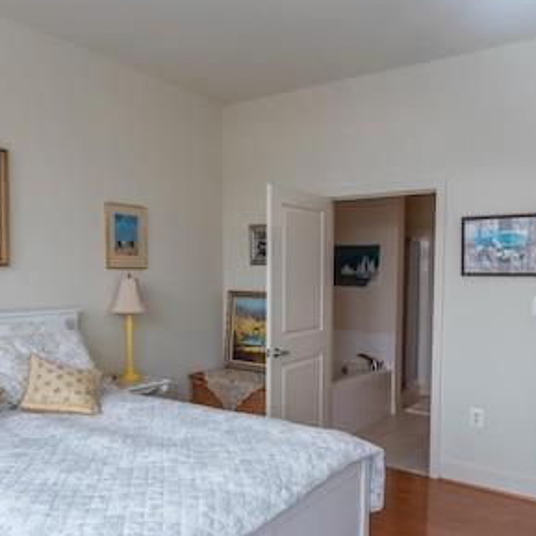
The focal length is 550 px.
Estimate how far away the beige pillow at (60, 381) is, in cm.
260.5
